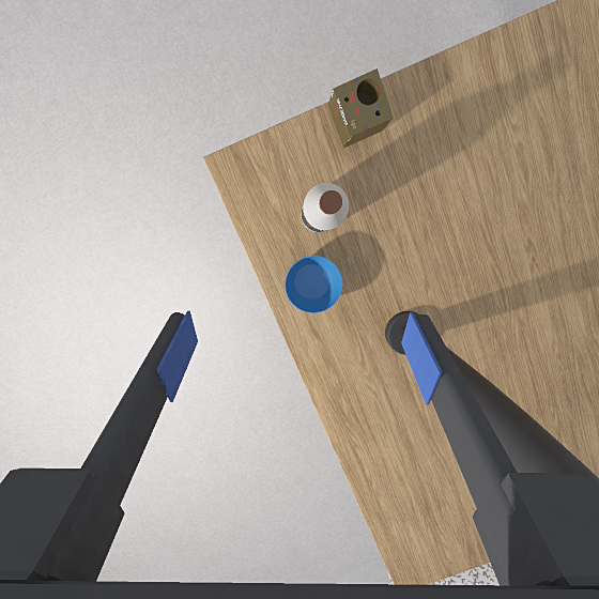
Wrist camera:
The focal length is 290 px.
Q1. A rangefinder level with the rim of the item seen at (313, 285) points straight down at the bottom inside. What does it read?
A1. 4.2 cm

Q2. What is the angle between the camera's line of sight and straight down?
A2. 12 degrees

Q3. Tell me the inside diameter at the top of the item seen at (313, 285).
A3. 10.4 cm

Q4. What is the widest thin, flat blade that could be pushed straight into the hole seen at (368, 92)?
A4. 3.8 cm

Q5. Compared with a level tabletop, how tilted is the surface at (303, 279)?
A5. 0 degrees

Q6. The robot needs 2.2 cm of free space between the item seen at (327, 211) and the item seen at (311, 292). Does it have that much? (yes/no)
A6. yes

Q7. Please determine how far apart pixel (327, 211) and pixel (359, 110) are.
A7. 21.4 cm

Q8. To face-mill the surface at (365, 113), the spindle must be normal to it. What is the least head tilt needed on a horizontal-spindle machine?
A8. 90 degrees

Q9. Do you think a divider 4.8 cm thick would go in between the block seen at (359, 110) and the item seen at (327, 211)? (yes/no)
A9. yes

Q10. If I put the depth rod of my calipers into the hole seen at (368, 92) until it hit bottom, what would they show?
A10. 4.5 cm

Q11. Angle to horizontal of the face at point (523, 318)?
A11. 0 degrees

